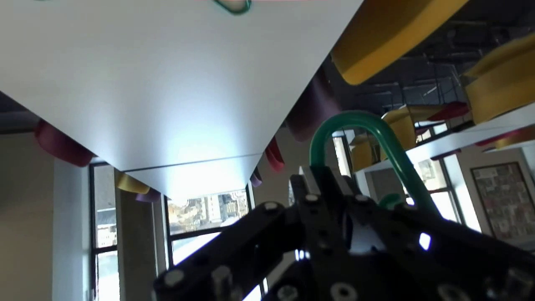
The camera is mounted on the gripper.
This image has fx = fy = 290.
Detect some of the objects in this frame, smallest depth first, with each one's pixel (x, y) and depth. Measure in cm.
- yellow chair: [381, 31], 74.0 cm
- red chair: [52, 140], 91.9 cm
- purple chair: [317, 103], 120.6 cm
- yellow chair: [514, 48], 157.4 cm
- yellow chair: [509, 85], 157.5 cm
- yellow chair: [125, 182], 176.0 cm
- red chair: [274, 157], 194.2 cm
- purple chair: [153, 195], 246.7 cm
- red chair: [452, 110], 248.4 cm
- purple chair: [256, 179], 254.5 cm
- yellow chair: [527, 133], 297.9 cm
- yellow chair: [362, 155], 299.9 cm
- window: [105, 278], 312.6 cm
- window: [192, 223], 342.9 cm
- framed picture: [506, 199], 402.8 cm
- window: [340, 139], 412.4 cm
- window: [433, 174], 428.8 cm

